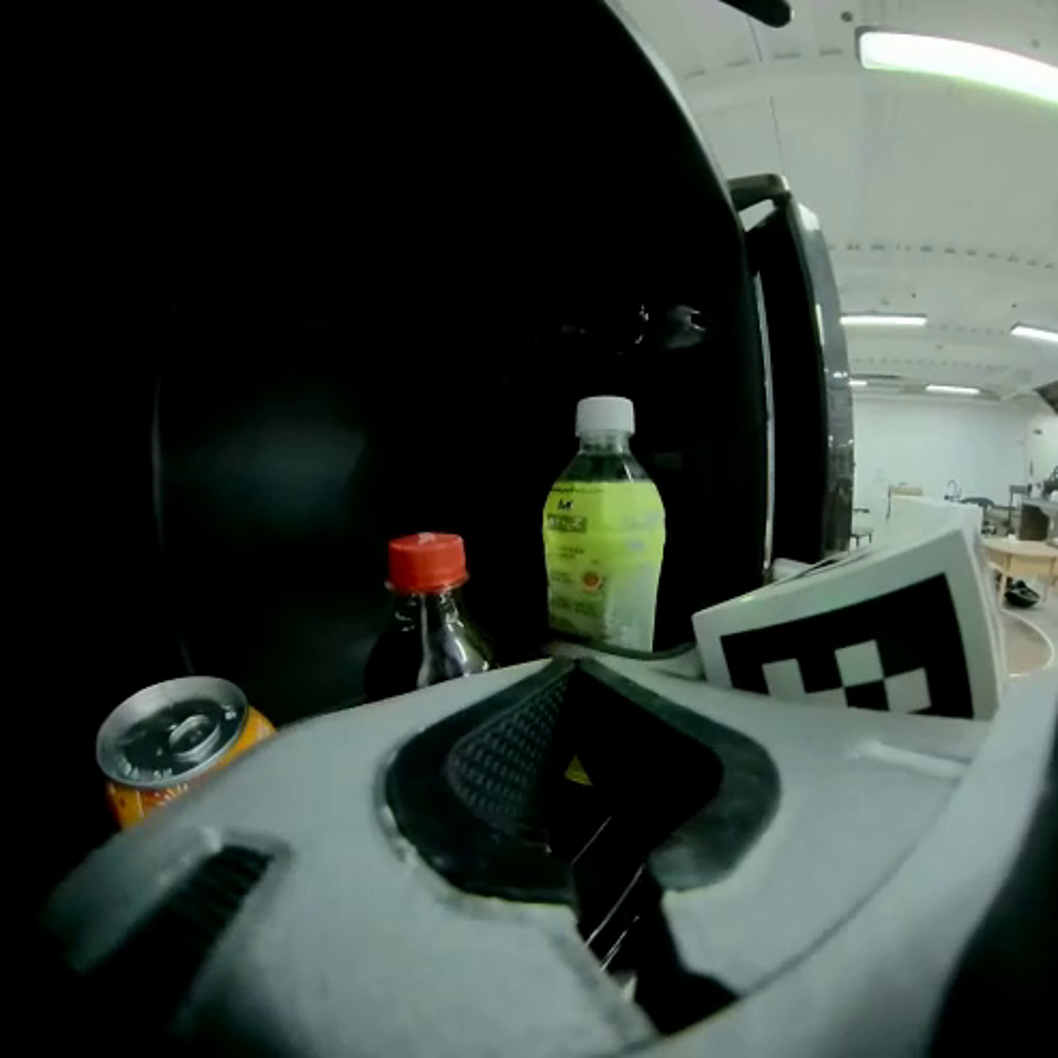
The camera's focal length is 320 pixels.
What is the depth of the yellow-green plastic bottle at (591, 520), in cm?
14.4
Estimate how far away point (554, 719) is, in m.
0.089
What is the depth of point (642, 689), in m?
0.082
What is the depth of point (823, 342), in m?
0.158
